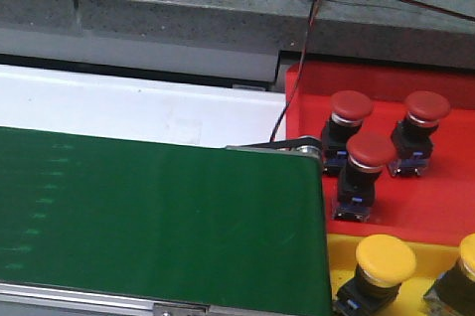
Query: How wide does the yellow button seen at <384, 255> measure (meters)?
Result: Close to 0.035 meters.
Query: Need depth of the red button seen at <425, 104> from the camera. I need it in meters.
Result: It's about 0.426 meters away.
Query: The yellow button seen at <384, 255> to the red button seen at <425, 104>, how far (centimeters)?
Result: 18.3 centimeters
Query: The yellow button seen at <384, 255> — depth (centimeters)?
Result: The camera is 31.6 centimeters from the yellow button seen at <384, 255>.
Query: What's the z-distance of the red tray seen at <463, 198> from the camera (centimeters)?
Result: Roughly 45.9 centimeters from the viewpoint.
